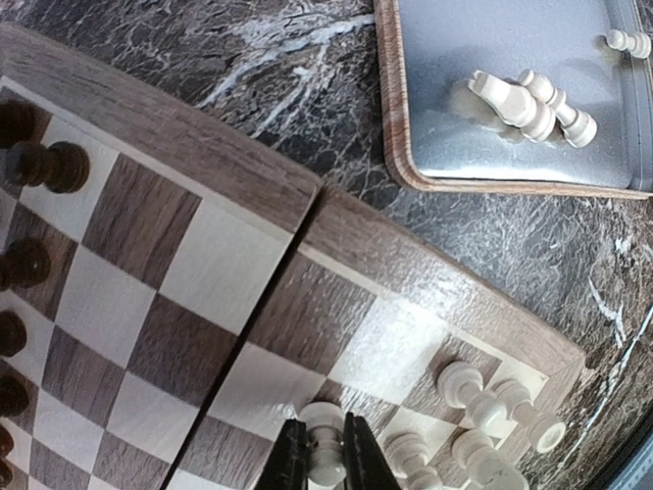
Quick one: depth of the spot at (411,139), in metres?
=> 0.120 m
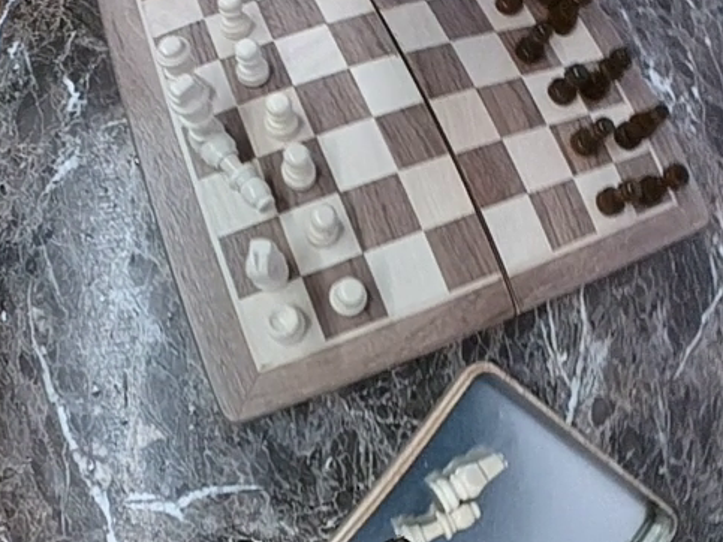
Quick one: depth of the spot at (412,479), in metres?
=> 0.239 m
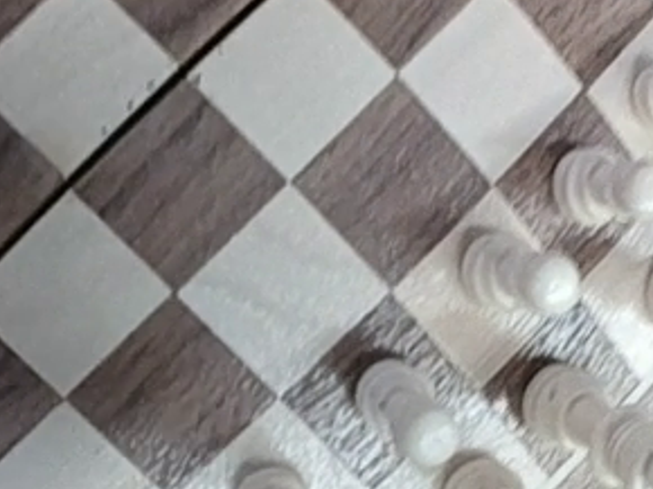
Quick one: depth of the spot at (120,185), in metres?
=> 0.142 m
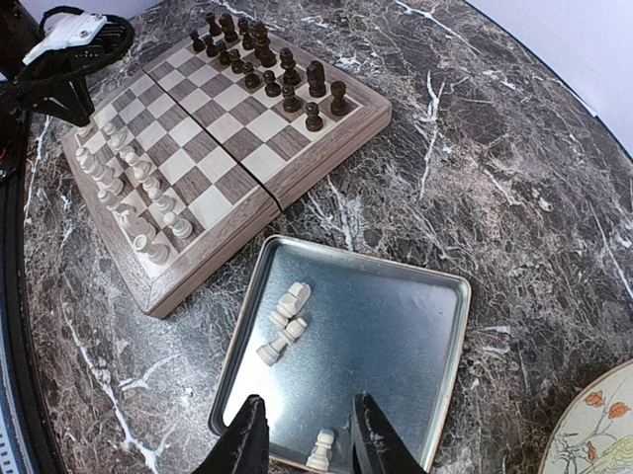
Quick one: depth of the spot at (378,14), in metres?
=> 0.392 m
